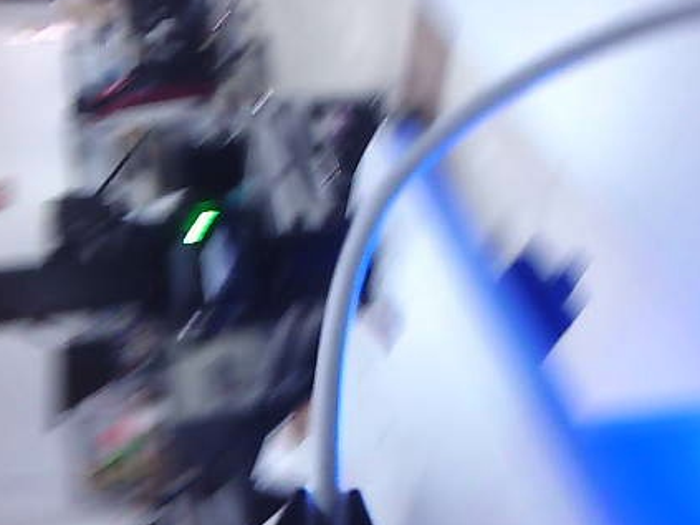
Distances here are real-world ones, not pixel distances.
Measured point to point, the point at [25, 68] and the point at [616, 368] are 3338 millimetres apart.
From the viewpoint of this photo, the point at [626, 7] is 243 millimetres away.
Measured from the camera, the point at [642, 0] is 235 millimetres away.
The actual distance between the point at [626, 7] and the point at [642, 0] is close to 8 millimetres.
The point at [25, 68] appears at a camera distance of 3170 millimetres.
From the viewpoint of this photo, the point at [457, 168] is 393 millimetres away.
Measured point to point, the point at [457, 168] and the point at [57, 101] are 3080 millimetres apart.
